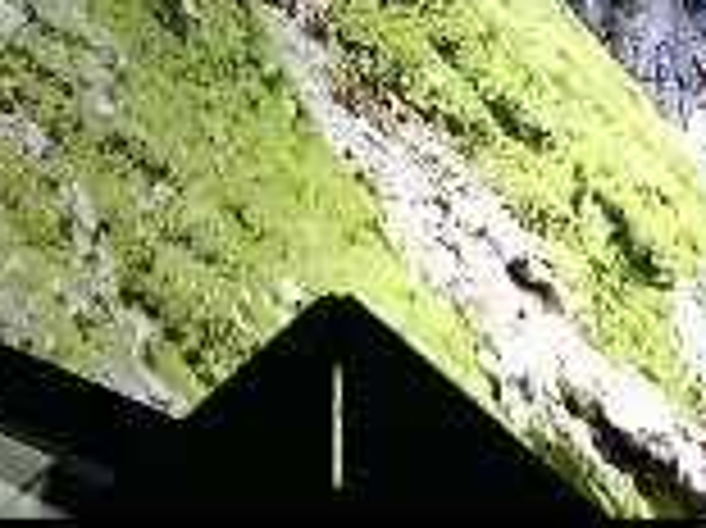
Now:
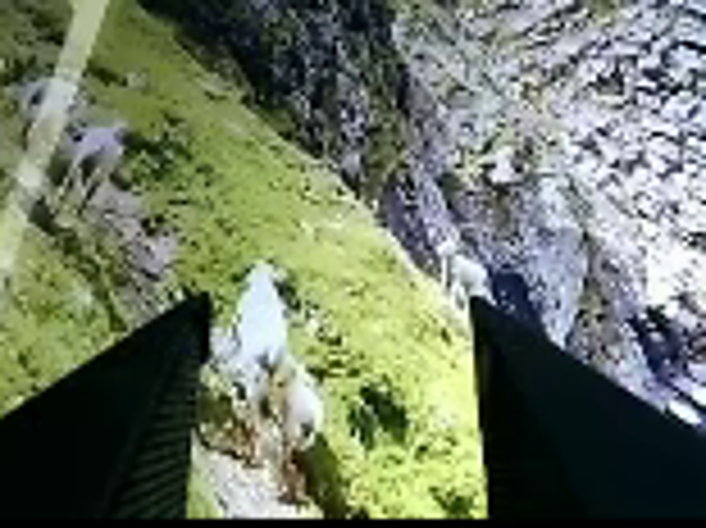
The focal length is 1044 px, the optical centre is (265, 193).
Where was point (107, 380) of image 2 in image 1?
on the gripper
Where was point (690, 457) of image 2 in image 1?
on the gripper
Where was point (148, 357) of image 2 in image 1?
on the gripper
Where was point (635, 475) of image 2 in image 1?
on the gripper
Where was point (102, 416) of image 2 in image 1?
on the gripper
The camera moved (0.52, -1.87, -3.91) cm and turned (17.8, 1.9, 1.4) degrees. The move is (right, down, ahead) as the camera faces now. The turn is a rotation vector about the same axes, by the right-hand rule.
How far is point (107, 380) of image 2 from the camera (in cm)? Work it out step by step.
Same point in image 1: it moves with the camera, so can't triangulate
Estimated depth ~ 13.6 cm
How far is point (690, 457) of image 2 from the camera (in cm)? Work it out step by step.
Same point in image 1: it moves with the camera, so can't triangulate
Estimated depth ~ 11.9 cm
